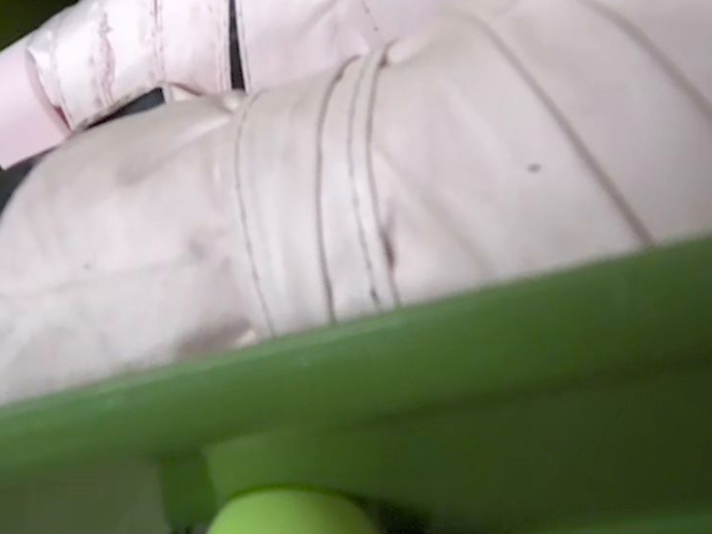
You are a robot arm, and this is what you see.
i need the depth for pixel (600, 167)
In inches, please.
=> 2.8 inches
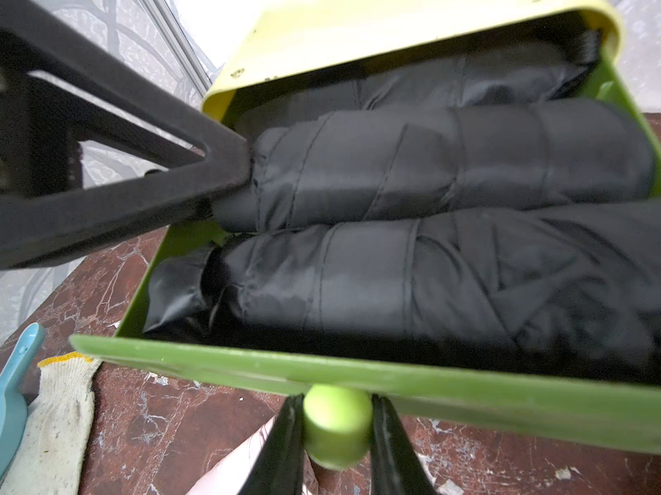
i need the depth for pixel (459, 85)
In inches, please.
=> 4.5 inches
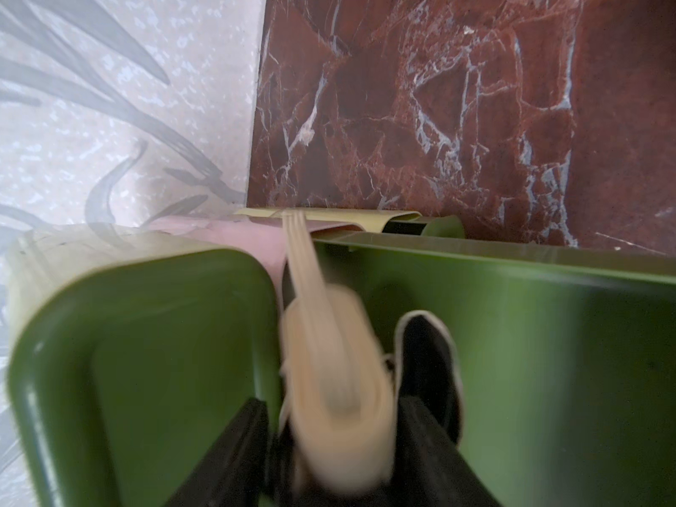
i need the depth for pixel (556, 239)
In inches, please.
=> 6.9 inches
